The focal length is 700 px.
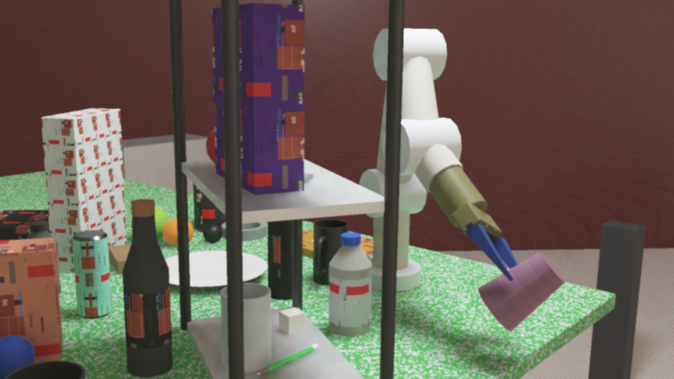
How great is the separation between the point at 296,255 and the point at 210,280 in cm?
25.0

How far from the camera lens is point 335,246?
1271 mm

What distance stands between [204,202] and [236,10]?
974 millimetres

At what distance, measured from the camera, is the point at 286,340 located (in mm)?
1016

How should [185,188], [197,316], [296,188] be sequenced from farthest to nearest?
[197,316] > [185,188] > [296,188]

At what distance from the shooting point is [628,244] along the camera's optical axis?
2440 mm

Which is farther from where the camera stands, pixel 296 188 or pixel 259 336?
pixel 259 336

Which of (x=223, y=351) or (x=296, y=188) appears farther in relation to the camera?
(x=223, y=351)

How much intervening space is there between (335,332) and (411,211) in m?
0.297

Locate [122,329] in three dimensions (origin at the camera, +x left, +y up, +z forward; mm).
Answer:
(328, -215, 1077)

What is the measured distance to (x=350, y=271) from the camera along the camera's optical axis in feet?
3.417

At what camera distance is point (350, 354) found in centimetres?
100.1

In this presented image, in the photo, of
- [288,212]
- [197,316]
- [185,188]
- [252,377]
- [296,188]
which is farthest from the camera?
[197,316]

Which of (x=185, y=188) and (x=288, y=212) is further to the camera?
(x=185, y=188)

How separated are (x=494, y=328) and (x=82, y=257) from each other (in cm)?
65.2

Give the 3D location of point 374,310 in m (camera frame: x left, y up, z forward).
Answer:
(-0.063, -0.201, 1.169)

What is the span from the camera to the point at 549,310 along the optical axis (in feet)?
3.855

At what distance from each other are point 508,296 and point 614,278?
1734mm

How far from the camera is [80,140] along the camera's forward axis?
1303 mm

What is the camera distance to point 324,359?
0.954 m

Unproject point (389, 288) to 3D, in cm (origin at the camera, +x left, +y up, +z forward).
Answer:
(-6.0, -11.3, 80.4)

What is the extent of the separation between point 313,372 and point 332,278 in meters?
0.179

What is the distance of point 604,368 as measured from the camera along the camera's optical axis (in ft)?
8.408
